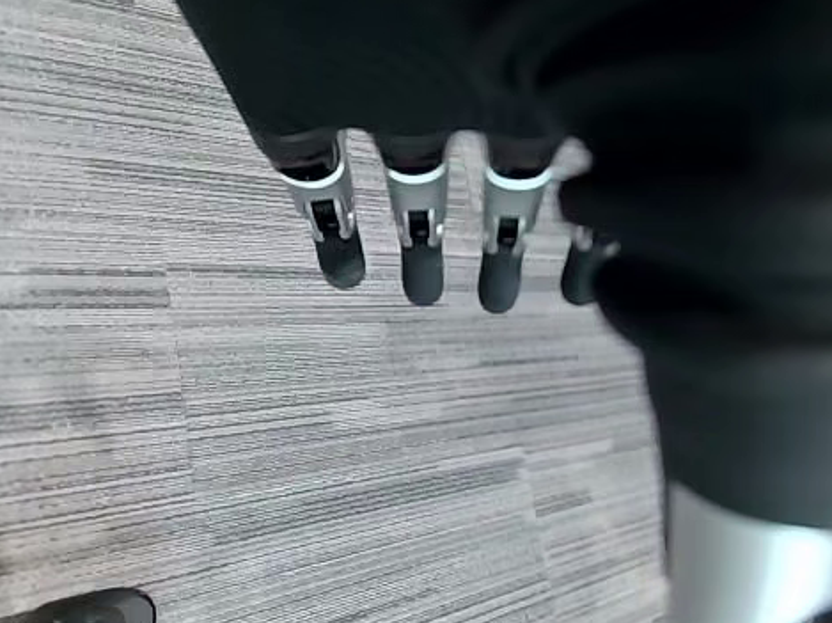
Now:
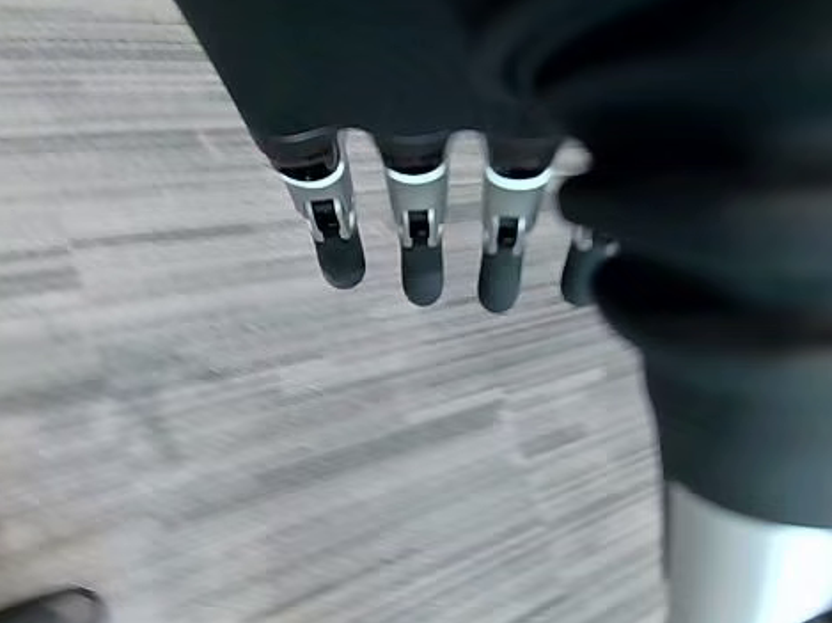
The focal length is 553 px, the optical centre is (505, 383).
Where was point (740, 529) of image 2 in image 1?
on the gripper
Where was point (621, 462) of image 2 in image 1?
[622, 529]
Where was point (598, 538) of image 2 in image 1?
[596, 596]
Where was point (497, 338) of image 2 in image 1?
[521, 401]
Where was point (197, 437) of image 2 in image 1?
[255, 458]
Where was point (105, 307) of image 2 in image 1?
[192, 330]
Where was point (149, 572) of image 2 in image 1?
[196, 582]
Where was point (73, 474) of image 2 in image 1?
[142, 480]
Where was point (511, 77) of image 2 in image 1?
on the gripper
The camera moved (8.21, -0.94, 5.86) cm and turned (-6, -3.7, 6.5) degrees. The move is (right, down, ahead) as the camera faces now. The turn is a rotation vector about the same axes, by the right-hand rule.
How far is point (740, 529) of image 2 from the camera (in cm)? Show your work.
Match in image 1: it moves with the camera, so can't triangulate
Depth by eye ≈ 7.5 cm
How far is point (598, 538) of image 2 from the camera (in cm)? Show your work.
Match in image 1: (596, 596)
Lens distortion: small
Without the rotation = (596, 596) rotated by (6, 3.7, -6.5) degrees = (649, 521)
Parallax in x = 649 − 598 = 51 px
Pixels from centre = 649 − 505 = 144 px
Depth = (focal length × move right − pixels from centre × move ahead) ÷ parallax = (553 × 8.21 − 144 × 5.86) ÷ 51 = (4540.13 − 843.84) ÷ 51 = 3696.29 ÷ 51 = 72.5 cm
